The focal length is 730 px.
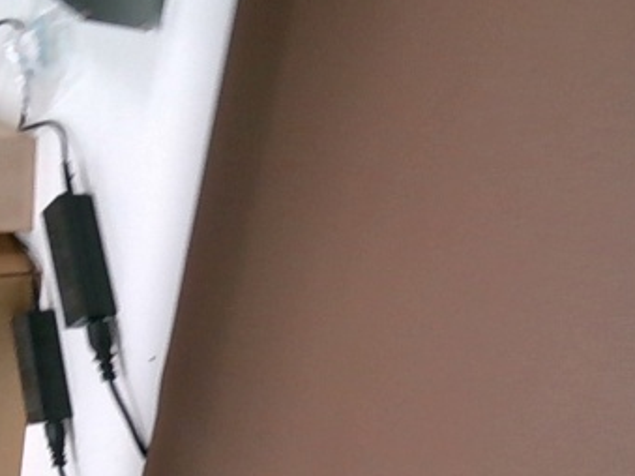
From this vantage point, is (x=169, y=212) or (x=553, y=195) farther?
(x=169, y=212)

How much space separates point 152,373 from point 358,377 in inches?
8.88

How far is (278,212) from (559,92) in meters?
0.180

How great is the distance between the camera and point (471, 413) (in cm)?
32.1

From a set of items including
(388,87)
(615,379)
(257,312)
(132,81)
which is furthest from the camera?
(132,81)

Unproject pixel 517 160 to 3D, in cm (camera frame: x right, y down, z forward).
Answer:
(8.2, -3.1, 30.2)

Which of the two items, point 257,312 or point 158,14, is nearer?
point 257,312

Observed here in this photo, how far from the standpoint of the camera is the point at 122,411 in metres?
0.575

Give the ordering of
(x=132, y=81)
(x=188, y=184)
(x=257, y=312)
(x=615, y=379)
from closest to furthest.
(x=615, y=379) → (x=257, y=312) → (x=188, y=184) → (x=132, y=81)

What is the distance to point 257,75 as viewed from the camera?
43.0 centimetres

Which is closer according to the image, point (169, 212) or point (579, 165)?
point (579, 165)

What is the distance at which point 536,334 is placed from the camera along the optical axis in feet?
0.971

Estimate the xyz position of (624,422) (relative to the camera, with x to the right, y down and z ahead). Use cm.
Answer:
(11.6, 7.0, 26.8)

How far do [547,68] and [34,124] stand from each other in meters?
0.530

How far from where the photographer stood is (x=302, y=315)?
40.6cm

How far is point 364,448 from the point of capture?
37.2 cm

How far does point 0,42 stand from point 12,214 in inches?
7.15

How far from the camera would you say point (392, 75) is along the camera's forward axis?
0.352 metres

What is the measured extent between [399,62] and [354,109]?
0.035 metres

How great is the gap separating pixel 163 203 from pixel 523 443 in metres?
0.316

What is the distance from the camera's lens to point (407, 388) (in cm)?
34.9

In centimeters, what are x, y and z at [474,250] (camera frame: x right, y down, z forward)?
(6.9, 0.6, 31.8)

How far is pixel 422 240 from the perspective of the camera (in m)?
0.340
